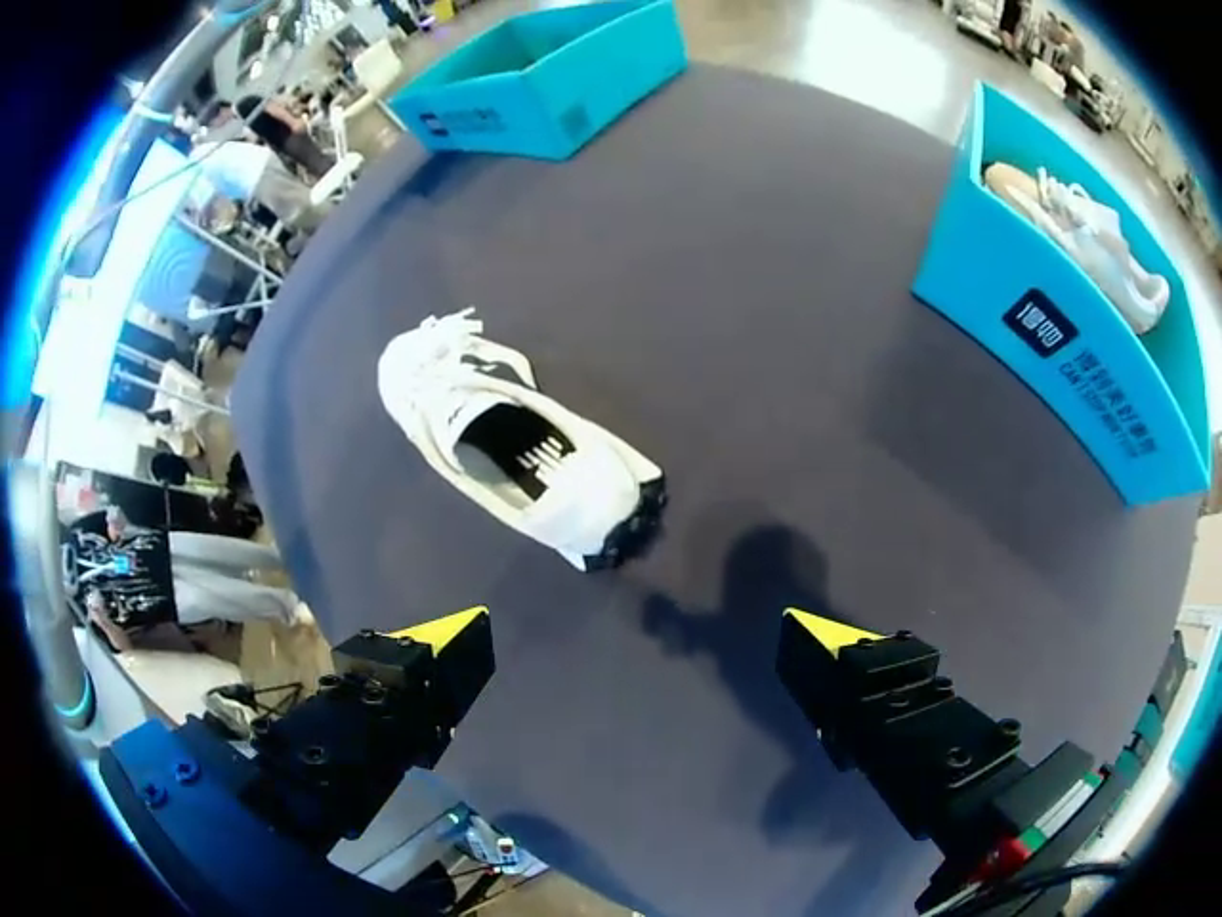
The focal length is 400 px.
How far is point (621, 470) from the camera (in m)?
0.223
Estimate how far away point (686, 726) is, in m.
0.256
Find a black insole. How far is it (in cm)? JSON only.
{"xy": [506, 430], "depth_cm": 28.2}
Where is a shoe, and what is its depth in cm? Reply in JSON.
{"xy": [558, 505], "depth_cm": 18.9}
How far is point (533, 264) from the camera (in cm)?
35.4
